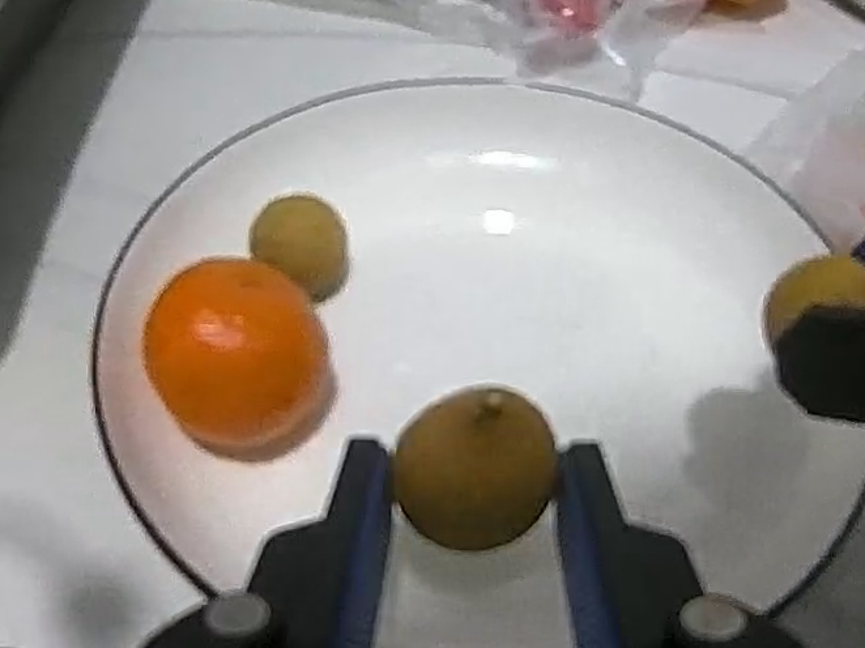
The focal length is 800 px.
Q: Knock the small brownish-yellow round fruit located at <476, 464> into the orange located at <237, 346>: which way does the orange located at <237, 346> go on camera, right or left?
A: left
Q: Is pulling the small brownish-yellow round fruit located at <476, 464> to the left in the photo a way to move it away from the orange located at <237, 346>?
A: no
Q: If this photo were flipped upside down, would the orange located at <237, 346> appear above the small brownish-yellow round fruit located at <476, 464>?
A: no
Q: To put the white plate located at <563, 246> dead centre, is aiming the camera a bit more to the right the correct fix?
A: yes
